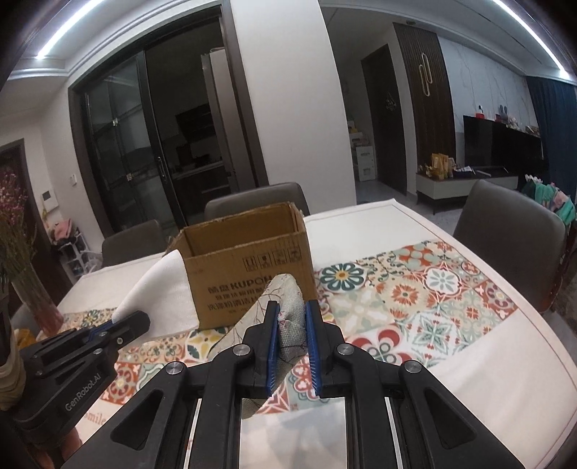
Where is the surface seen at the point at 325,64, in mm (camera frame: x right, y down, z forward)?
(219, -1193, 1066)

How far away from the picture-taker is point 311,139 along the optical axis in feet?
4.348

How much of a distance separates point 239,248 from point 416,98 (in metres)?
2.673

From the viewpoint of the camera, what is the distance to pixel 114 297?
0.522 metres

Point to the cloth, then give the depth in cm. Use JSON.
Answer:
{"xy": [158, 289], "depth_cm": 16.1}

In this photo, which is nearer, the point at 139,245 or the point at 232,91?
the point at 139,245

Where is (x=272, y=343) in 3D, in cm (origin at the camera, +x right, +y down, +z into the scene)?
(-0.8, 3.8, 8.3)

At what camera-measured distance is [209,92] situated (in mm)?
1295

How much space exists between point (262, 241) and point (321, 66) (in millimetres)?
1420

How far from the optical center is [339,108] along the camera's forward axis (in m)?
1.226

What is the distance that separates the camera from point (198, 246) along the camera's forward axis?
441mm

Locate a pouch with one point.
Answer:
(289, 310)

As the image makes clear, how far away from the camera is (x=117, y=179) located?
1.373 m

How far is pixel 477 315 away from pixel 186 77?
397.8cm

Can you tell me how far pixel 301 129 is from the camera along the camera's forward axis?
4.224 ft

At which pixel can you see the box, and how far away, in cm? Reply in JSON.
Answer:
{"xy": [248, 274], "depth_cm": 31.9}

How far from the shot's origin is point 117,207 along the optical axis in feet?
4.895

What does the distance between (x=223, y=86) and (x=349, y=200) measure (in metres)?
1.268

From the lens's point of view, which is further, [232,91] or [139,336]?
[232,91]

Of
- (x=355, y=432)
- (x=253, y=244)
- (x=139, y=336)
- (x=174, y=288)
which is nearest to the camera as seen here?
(x=355, y=432)
